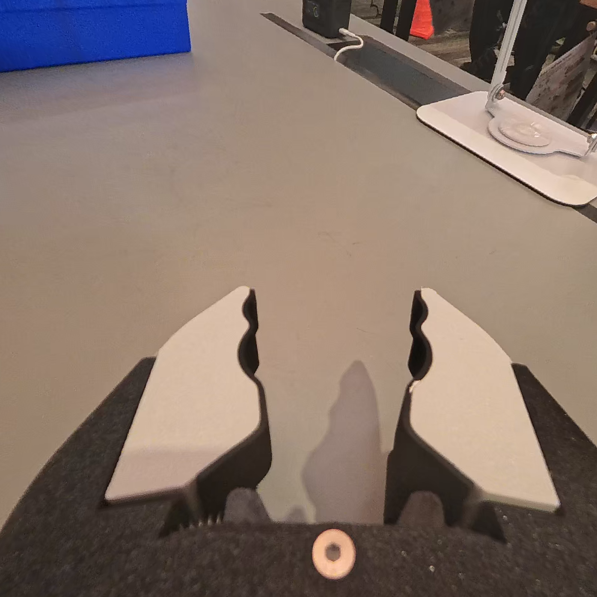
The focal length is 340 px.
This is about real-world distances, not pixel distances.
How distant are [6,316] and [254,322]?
18.3cm

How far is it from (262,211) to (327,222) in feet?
0.177

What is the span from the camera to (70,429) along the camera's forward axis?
0.597ft

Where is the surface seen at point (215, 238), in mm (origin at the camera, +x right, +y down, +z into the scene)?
(-60, -44, 273)

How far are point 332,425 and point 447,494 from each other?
0.408 ft

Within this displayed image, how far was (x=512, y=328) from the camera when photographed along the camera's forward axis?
22.3 cm

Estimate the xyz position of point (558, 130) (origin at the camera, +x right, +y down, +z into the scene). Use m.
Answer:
(0.327, -0.209, 0.407)

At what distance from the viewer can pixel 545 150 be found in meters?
0.367

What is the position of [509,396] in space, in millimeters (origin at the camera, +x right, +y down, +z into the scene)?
(50, 23, 74)

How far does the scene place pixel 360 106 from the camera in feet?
1.416

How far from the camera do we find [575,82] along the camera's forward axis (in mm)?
1294

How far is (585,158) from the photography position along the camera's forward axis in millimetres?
370

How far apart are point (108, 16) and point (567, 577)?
588mm

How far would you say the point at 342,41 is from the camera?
57.8 cm

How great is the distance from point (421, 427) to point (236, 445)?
0.038 metres

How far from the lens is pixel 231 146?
359 mm

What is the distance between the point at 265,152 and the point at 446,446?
343 millimetres

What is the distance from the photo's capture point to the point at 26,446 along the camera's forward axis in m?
0.177
